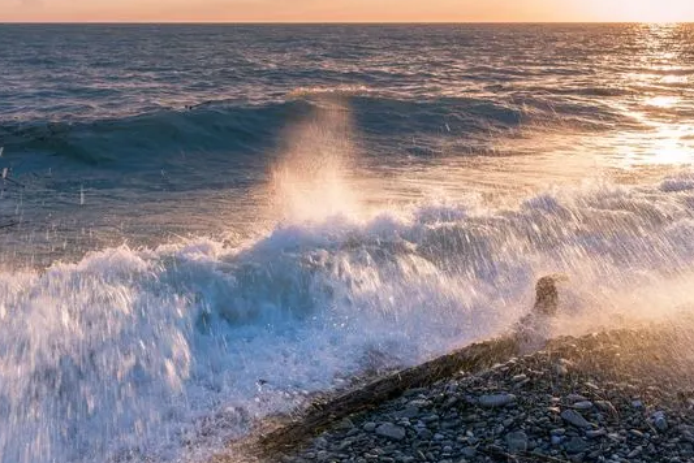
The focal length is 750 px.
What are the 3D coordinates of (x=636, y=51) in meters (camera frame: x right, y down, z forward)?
(30.27, -19.03, 79.62)

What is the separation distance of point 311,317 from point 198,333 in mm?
1269

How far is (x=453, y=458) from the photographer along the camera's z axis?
5502 mm

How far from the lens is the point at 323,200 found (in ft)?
48.6

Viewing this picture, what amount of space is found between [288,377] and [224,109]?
19.0 meters

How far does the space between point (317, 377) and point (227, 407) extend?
3.07ft

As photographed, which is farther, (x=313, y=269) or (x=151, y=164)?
(x=151, y=164)

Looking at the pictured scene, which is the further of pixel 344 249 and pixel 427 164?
pixel 427 164

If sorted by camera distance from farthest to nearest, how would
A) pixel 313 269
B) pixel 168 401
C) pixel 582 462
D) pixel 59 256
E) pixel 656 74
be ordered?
1. pixel 656 74
2. pixel 59 256
3. pixel 313 269
4. pixel 168 401
5. pixel 582 462

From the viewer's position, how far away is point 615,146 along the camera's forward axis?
73.3ft

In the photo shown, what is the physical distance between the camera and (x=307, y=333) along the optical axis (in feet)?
26.0

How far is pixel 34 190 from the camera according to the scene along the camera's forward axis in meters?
16.0

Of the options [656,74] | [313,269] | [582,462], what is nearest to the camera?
[582,462]

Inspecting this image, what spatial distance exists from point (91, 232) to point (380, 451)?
865cm

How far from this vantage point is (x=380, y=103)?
93.8 ft

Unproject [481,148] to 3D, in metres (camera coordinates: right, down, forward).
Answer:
(3.89, -2.44, 21.99)

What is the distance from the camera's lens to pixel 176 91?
110ft

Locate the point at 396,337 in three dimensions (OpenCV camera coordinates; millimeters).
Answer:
(504, 1098, 7874)

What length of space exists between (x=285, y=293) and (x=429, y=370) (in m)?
2.32

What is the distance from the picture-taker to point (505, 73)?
4623 centimetres

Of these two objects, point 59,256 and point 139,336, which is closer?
point 139,336

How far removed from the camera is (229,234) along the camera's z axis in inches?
482

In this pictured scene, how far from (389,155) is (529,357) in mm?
14230
